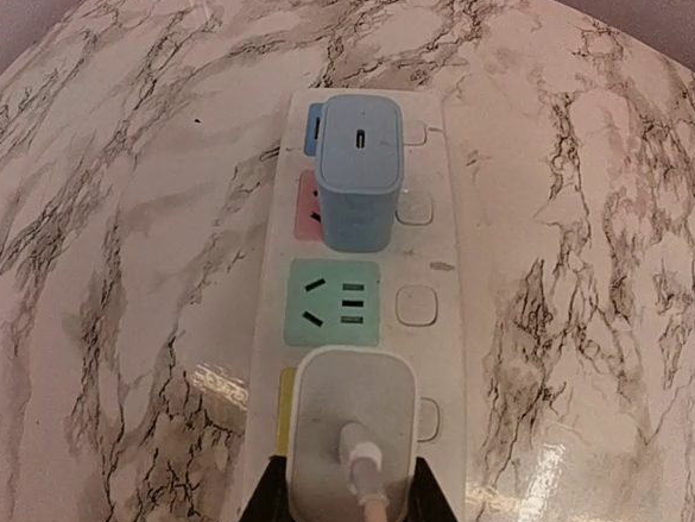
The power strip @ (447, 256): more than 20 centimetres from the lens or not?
No
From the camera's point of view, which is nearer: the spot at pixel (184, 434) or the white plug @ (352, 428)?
The white plug @ (352, 428), it seems.
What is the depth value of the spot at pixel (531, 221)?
I'd estimate 19.6 centimetres.
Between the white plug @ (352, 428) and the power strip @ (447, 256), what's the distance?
~9.2 centimetres
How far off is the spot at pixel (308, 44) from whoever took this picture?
Its depth is about 25.3 centimetres.
